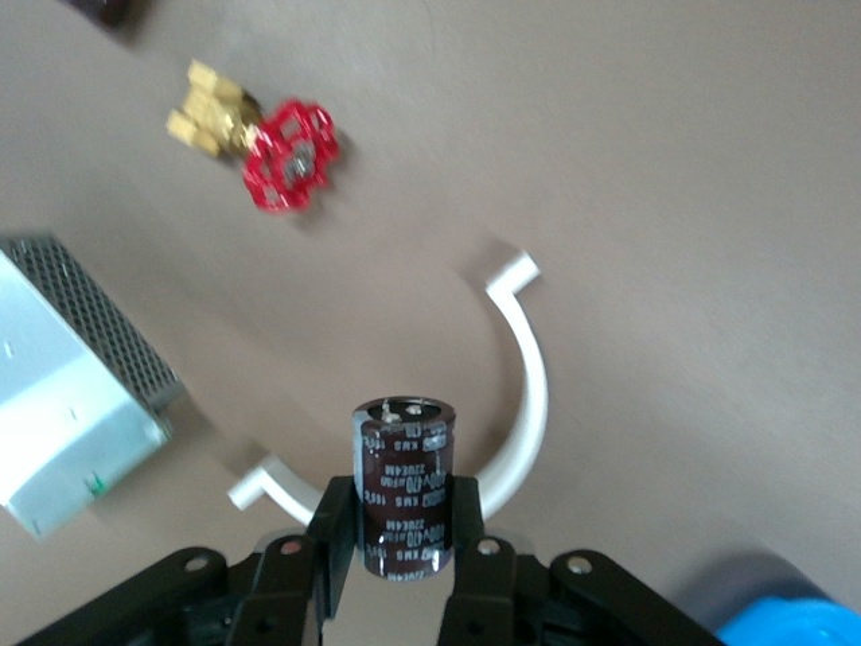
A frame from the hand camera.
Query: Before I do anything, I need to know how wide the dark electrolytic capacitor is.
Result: 3 cm
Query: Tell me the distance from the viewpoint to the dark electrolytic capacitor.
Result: 15 cm
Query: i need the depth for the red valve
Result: 22 cm
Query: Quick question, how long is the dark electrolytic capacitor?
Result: 5 cm
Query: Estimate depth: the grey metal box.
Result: 25 cm
